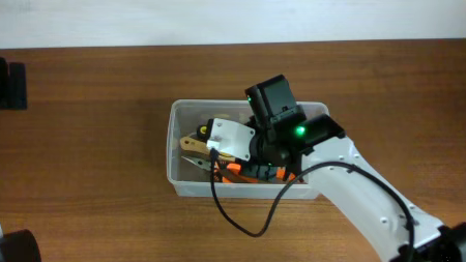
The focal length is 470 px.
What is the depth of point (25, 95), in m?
0.659
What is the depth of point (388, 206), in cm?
50.0
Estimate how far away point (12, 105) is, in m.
0.656
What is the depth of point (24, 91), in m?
0.659
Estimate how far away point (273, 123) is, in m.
0.646
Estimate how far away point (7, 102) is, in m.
0.641
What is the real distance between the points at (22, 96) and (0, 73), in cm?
4.1
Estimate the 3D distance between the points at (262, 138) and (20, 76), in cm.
35.9
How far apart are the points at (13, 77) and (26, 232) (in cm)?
23.7
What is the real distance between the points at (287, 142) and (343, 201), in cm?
10.9
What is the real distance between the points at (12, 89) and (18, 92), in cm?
0.8
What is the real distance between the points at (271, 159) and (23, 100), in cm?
36.4
